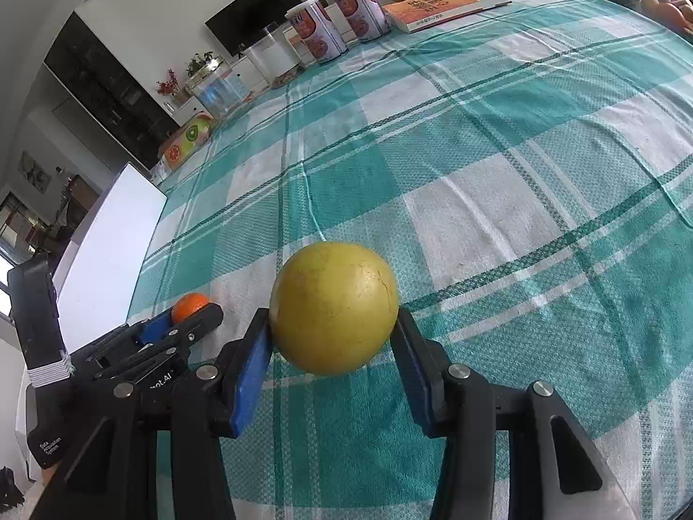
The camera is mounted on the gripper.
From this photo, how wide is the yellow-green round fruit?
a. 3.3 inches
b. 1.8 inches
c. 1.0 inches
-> b
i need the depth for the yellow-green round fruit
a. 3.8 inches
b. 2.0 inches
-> a
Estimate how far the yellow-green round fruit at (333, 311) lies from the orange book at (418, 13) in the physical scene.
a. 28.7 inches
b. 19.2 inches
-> b
